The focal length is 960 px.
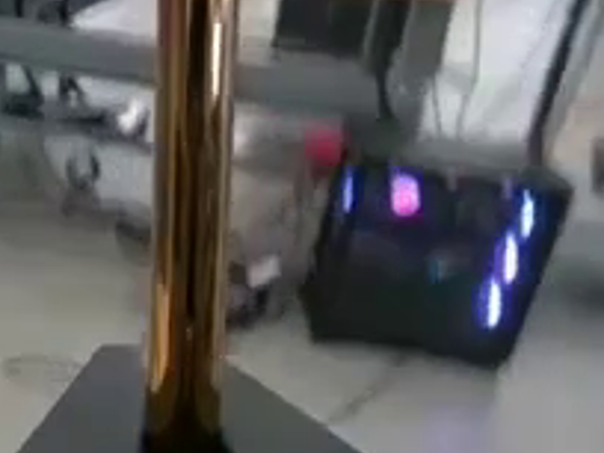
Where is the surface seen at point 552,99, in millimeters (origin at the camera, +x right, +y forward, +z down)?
(615, 2704, -329)

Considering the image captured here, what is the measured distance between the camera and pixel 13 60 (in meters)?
2.337

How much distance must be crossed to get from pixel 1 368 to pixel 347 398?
72.7cm

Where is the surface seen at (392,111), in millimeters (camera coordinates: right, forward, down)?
(200, 2431, -278)

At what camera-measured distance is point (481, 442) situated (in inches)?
81.83

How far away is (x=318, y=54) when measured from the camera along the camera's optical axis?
2573 mm

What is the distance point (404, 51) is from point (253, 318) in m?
0.720

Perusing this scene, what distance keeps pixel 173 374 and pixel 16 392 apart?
1.864 metres

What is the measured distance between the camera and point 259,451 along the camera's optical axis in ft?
0.260

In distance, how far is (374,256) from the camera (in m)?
2.222

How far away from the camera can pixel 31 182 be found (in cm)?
278.2

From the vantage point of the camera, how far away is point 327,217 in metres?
2.268

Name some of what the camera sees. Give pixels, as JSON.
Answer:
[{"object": "gold stem", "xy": [199, 57]}]

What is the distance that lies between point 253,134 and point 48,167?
2.303ft

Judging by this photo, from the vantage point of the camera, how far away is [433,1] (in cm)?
233.4
